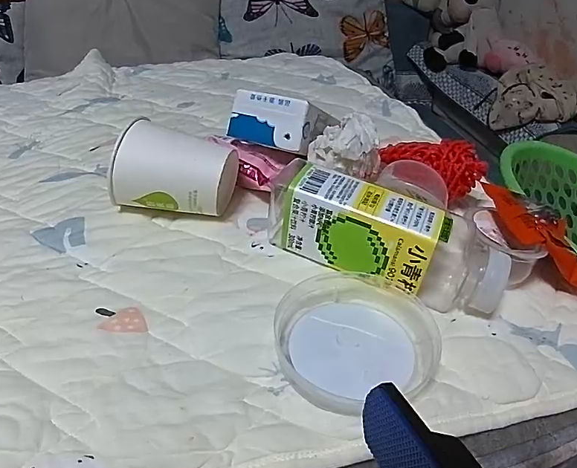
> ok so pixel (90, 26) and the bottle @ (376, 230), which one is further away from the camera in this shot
Pixel (90, 26) is the more distant one.
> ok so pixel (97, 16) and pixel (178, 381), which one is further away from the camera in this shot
Pixel (97, 16) is the more distant one.
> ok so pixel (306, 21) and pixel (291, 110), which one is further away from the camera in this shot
Pixel (306, 21) is the more distant one.
